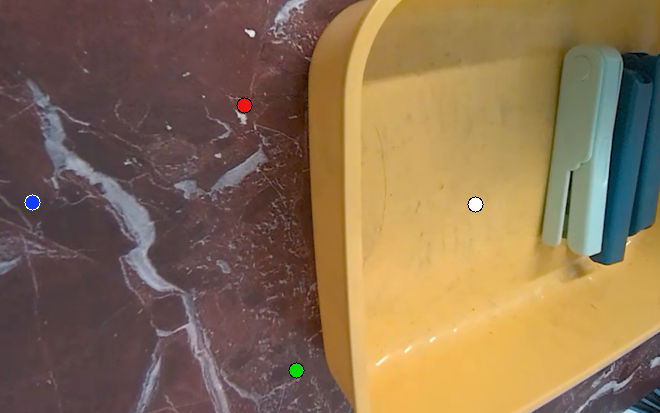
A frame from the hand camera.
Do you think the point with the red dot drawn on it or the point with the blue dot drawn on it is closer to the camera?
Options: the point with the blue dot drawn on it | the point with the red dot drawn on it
the point with the blue dot drawn on it

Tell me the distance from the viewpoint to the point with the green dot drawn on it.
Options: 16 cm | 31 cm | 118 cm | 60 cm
31 cm

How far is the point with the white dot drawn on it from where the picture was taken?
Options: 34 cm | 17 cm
34 cm

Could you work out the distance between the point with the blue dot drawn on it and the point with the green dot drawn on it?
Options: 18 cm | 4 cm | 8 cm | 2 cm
18 cm

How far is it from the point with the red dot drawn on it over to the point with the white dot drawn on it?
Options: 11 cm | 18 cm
18 cm

